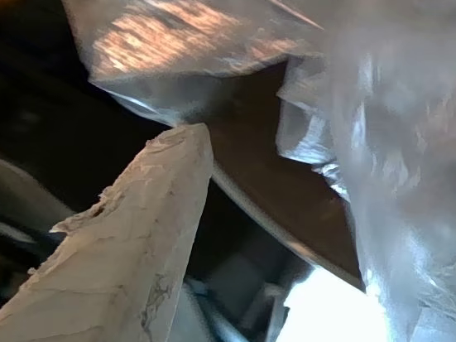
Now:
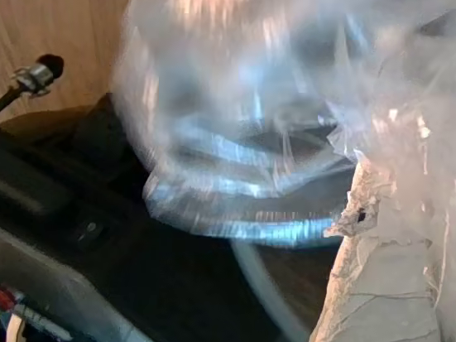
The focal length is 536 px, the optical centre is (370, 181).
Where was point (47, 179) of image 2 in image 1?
out of view
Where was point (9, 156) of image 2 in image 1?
out of view
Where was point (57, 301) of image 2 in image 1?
[5, 201]
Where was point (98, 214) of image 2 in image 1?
[36, 102]
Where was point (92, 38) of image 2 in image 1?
out of view
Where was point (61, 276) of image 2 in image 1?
[1, 171]
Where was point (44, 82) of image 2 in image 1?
out of view
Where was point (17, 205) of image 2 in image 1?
out of view
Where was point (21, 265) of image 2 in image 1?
out of view
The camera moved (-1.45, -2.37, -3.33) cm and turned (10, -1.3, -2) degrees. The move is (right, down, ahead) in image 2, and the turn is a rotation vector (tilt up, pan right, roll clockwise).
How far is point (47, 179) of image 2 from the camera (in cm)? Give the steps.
Match in image 1: out of view, so can't triangulate
Estimated depth ≈ 45.2 cm
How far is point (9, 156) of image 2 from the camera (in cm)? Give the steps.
Match in image 1: out of view, so can't triangulate
Estimated depth ≈ 46.0 cm
